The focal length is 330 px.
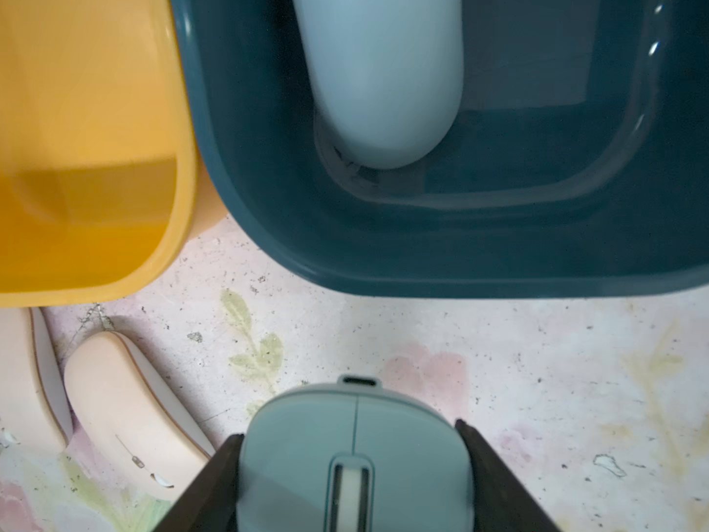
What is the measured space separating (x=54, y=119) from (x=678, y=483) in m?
0.363

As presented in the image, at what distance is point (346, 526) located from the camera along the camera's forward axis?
0.240ft

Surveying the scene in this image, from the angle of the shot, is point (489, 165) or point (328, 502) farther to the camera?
point (489, 165)

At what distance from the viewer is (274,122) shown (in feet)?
0.383

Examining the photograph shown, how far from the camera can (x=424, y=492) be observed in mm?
75

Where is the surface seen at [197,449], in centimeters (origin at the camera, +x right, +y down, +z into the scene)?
(-9.2, 10.0, 19.1)

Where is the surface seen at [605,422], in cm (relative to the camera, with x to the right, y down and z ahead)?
(12.7, 7.4, 17.1)

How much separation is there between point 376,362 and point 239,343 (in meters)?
0.079

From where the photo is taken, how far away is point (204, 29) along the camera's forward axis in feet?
0.276

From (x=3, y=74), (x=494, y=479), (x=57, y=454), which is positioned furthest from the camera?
(x=57, y=454)

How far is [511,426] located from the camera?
7.03 inches

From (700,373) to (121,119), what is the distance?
297 millimetres

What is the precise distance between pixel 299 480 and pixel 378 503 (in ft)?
0.060

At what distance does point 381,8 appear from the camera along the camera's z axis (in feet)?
0.328

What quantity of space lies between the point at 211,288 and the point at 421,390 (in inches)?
4.95

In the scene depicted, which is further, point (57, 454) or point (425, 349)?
point (57, 454)

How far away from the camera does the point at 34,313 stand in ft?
0.617

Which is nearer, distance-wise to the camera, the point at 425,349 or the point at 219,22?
the point at 219,22

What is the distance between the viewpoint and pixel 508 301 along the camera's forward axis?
0.160 metres

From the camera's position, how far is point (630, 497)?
0.181 metres

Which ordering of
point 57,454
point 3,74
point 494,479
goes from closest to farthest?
point 494,479 → point 3,74 → point 57,454

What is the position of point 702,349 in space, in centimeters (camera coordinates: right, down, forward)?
(15.9, 3.5, 15.4)
